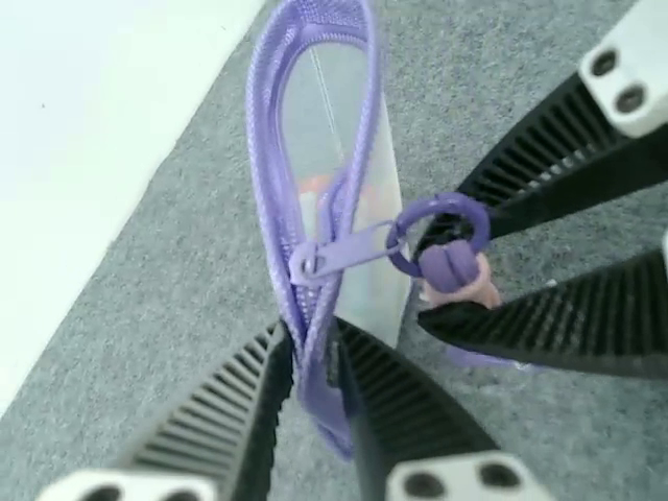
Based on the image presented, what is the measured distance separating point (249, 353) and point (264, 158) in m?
0.052

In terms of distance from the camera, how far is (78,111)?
0.463 meters

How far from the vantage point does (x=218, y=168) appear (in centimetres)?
48.9

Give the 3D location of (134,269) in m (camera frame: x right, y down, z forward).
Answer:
(-0.195, 0.018, 0.466)

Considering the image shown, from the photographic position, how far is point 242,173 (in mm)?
468

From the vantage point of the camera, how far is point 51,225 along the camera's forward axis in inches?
18.01

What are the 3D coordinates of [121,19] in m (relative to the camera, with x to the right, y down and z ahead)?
(-0.217, -0.239, 0.486)

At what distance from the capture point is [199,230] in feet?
1.487

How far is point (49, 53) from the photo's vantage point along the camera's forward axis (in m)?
0.435

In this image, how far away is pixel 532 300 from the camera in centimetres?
10.5

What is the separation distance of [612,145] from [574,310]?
0.034 metres

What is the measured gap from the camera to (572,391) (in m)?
0.255

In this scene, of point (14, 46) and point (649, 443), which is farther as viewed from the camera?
point (14, 46)

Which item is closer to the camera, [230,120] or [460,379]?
[460,379]

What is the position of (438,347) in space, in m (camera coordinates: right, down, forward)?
(0.067, 0.060, 0.299)

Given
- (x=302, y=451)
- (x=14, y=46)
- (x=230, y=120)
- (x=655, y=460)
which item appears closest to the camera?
(x=655, y=460)

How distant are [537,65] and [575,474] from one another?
296mm

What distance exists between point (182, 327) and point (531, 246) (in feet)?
0.923

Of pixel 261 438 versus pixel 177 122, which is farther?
pixel 177 122

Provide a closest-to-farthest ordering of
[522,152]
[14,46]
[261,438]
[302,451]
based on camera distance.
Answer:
1. [261,438]
2. [522,152]
3. [302,451]
4. [14,46]

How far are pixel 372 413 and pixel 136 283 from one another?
0.416m

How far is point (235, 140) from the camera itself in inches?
19.77

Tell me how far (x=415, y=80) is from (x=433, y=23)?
0.238 feet
